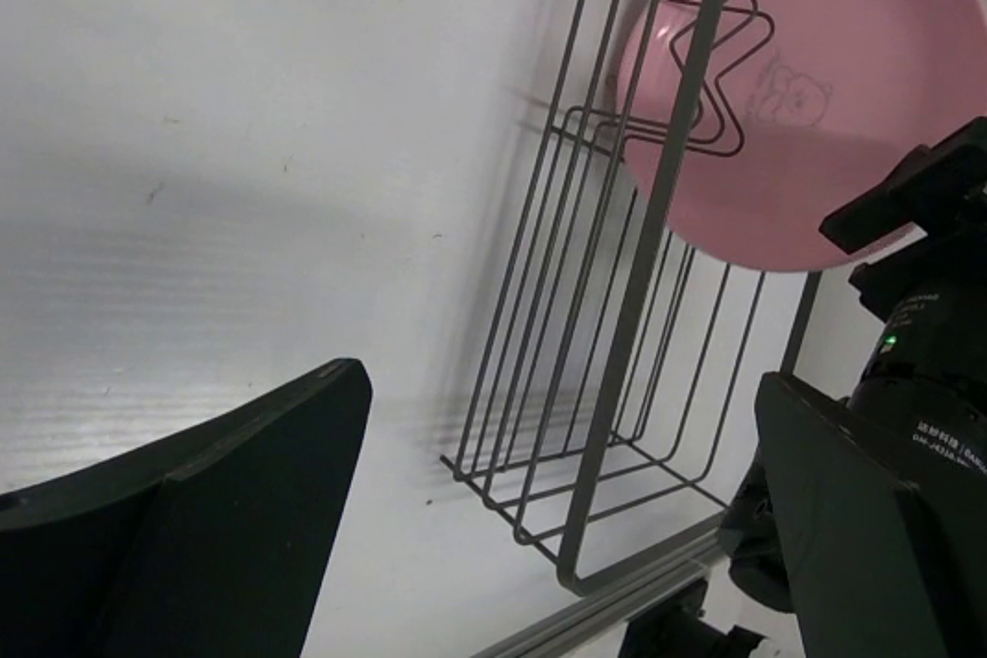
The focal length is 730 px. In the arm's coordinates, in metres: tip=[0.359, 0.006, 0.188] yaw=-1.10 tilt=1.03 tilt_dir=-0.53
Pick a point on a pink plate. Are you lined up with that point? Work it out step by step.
Pink plate: at (873, 65)
Spot straight below the gripper: (147, 225)
Gap right in the picture: about 0.323 m
Gap up in the picture: about 0.037 m
Picture right, in the arm's axes = (cos(yaw), sin(yaw)) = (cos(-1.10), sin(-1.10)) = (0.454, -0.891)
Picture up, in the arm's axes = (-sin(yaw), cos(yaw)) = (0.891, 0.454)
Move = gap right * picture right + gap up * picture up = 0.323 * (0.454, -0.891) + 0.037 * (0.891, 0.454) = (0.180, -0.271) m
New position = tip + move = (0.359, 0.006) + (0.180, -0.271) = (0.539, -0.265) m
Distance to move = sqrt(0.180^2 + (-0.271)^2) = 0.325 m
Lined up (within 0.02 m)? 0.325 >= 0.02, so no
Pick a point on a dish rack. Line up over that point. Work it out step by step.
Dish rack: at (658, 328)
Spot straight below the gripper: (147, 225)
Gap right in the picture: about 0.357 m
Gap up in the picture: about -0.175 m
Picture right, in the arm's axes = (cos(yaw), sin(yaw)) = (cos(-1.10), sin(-1.10)) = (0.454, -0.891)
Picture up, in the arm's axes = (-sin(yaw), cos(yaw)) = (0.891, 0.454)
Move = gap right * picture right + gap up * picture up = 0.357 * (0.454, -0.891) + (-0.175) * (0.891, 0.454) = (0.006, -0.398) m
New position = tip + move = (0.359, 0.006) + (0.006, -0.398) = (0.365, -0.392) m
Distance to move = sqrt(0.006^2 + (-0.398)^2) = 0.398 m
Lined up before moving (within 0.02 m)? 0.398 >= 0.02, so no
